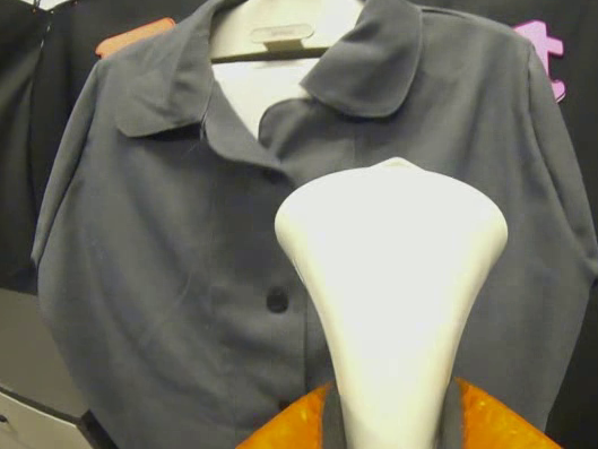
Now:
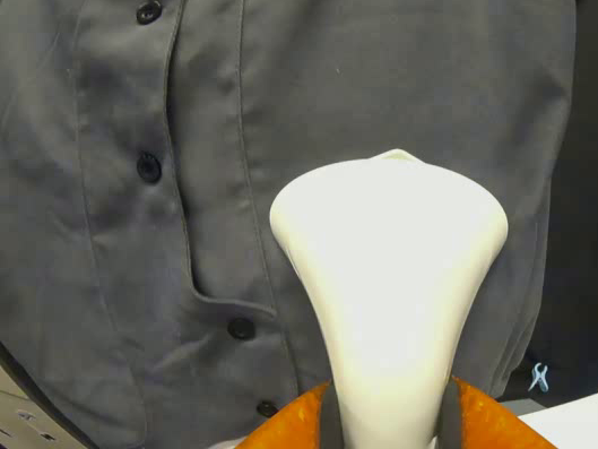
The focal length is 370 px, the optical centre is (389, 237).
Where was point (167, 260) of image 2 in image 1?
hidden
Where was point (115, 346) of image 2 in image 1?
out of view
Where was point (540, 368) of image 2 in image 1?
out of view
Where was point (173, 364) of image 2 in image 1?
out of view
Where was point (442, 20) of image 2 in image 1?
[494, 317]
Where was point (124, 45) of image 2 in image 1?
[261, 315]
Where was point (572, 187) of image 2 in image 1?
[589, 309]
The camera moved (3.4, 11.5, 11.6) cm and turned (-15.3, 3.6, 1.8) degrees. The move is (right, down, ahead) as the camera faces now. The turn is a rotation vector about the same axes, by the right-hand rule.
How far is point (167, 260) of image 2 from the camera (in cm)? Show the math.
In image 1: hidden, so can't triangulate
Depth: about 17.8 cm
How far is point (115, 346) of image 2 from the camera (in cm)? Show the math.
In image 1: out of view, so can't triangulate
Depth: about 19.4 cm
